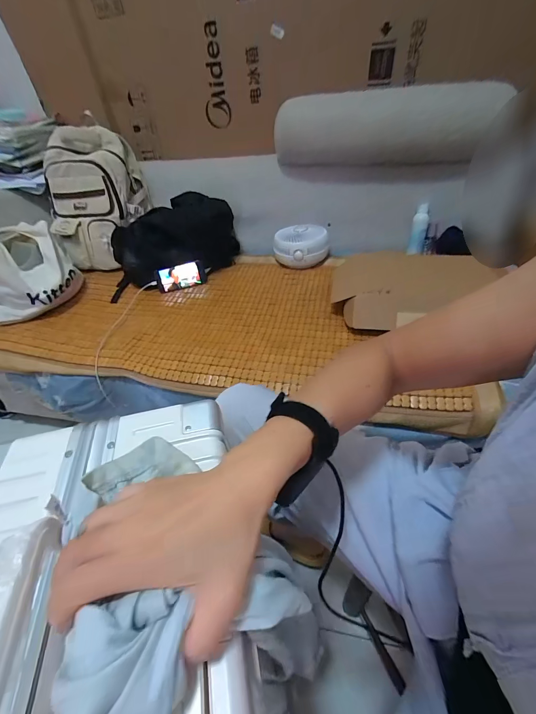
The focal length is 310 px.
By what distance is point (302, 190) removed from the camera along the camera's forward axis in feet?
3.797

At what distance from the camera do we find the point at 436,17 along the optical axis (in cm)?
85.8

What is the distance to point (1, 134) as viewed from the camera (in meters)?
1.101

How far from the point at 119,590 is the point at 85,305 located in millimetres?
1081

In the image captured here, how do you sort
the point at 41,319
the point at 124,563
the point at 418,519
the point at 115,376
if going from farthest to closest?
the point at 41,319 → the point at 115,376 → the point at 418,519 → the point at 124,563

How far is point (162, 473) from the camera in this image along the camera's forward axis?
28.2 centimetres

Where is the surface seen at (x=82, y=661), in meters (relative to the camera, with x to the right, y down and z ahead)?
(-0.102, 0.167, 0.171)

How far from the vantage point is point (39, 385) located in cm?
90.9

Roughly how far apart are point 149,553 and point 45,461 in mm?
199

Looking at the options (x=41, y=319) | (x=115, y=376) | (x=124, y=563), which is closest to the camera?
(x=124, y=563)

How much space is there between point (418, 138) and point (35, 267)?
1.332 meters

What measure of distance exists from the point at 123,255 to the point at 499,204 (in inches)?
49.96

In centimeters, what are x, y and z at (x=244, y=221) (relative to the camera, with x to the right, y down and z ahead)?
(-9.1, -53.0, 121.5)

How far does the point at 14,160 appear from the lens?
114.5 centimetres

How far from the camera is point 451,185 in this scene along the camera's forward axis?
1.049 m

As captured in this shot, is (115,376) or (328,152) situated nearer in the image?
(115,376)

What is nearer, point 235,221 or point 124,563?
point 124,563

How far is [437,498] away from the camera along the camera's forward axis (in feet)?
1.276

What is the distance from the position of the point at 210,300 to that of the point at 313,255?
0.381 meters

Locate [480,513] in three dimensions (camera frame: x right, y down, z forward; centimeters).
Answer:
(16.9, 12.5, 24.9)

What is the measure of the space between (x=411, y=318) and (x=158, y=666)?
2.560 ft

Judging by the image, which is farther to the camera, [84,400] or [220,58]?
[220,58]

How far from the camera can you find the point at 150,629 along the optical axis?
0.609 feet
